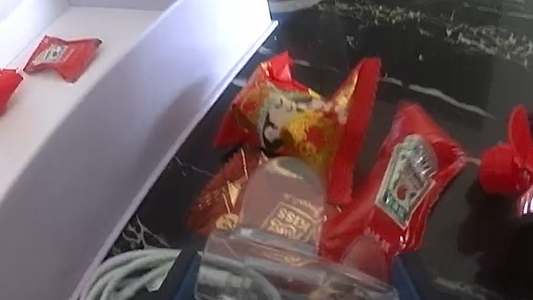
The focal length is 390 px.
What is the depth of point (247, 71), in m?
0.203
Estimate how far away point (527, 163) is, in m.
0.119
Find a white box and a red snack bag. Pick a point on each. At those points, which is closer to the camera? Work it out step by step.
White box: pixel (6, 209), depth ≈ 9.8 cm
Red snack bag: pixel (279, 116), depth ≈ 13.6 cm
Compare the depths: 9.8 < 13.6
Answer: white box
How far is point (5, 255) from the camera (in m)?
0.099
